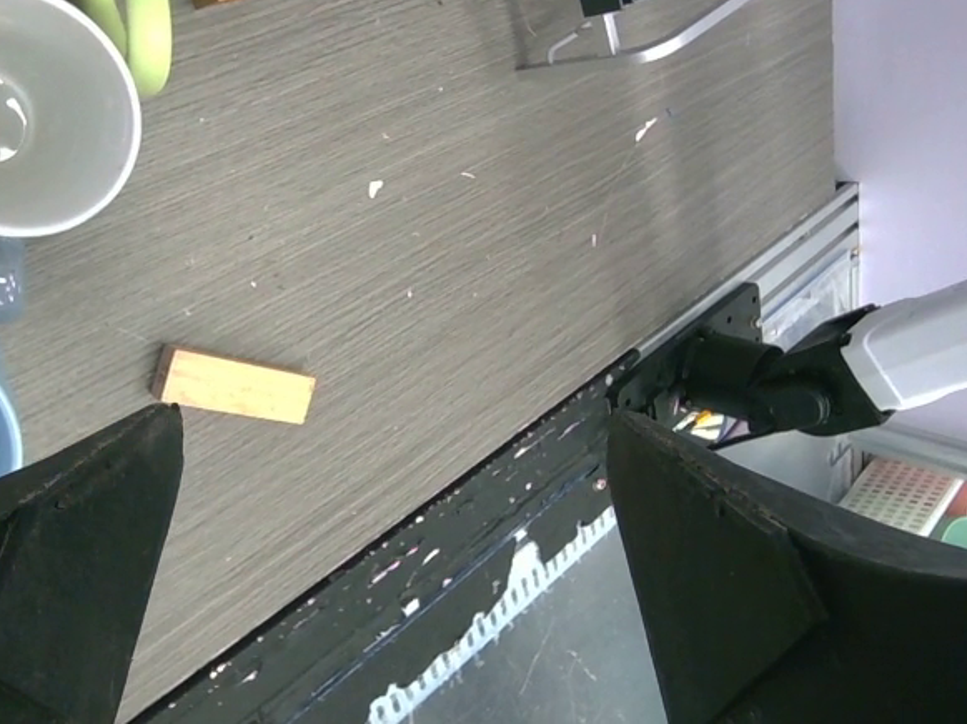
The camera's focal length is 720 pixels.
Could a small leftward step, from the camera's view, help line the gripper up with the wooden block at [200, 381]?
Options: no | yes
yes
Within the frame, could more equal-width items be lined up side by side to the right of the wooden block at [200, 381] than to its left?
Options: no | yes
yes
